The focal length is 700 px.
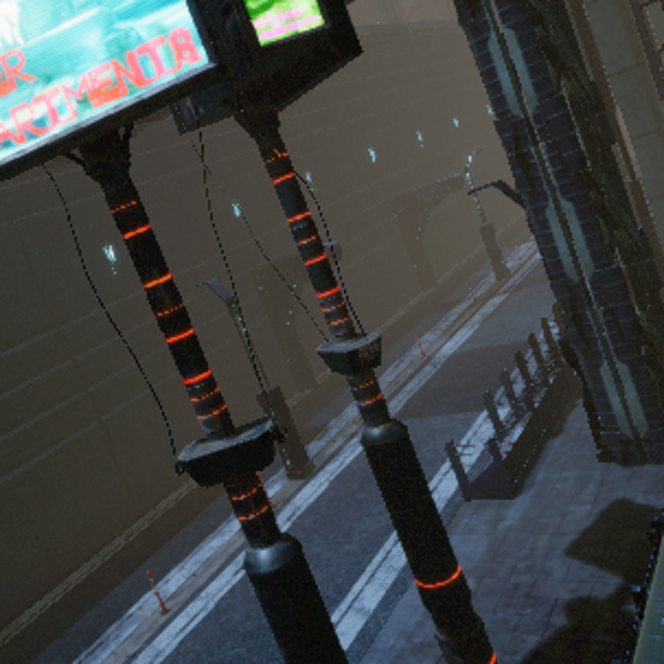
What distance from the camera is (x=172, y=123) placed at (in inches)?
930

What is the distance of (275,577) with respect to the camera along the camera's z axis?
6.24 meters

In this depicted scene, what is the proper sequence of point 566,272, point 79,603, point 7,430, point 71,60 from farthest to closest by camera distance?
point 7,430 > point 79,603 > point 566,272 > point 71,60

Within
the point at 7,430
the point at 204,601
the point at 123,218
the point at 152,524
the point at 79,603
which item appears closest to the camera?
the point at 123,218

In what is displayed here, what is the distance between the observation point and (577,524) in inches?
496

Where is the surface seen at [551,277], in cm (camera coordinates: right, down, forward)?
(384, -101, 1356)

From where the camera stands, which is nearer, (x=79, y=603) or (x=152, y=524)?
(x=79, y=603)

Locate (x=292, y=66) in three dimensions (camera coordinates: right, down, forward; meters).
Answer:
(-0.45, -2.76, 7.26)

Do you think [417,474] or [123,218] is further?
[417,474]

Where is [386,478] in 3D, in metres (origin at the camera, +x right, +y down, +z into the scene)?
(0.56, 1.68, 8.31)

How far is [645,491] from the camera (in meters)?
12.9

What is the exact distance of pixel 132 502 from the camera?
64.8 ft

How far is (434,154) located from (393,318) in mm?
13722

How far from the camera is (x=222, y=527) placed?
17142mm

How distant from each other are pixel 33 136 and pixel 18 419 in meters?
13.6

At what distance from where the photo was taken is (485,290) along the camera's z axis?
31803mm

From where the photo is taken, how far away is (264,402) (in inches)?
707

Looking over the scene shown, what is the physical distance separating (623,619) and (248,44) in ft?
28.8

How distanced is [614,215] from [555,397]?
4.91 meters

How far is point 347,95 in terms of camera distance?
3408 centimetres

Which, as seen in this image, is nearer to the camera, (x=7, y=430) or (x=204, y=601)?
(x=204, y=601)

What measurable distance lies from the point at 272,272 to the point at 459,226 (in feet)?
64.9

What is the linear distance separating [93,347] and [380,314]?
53.2 feet
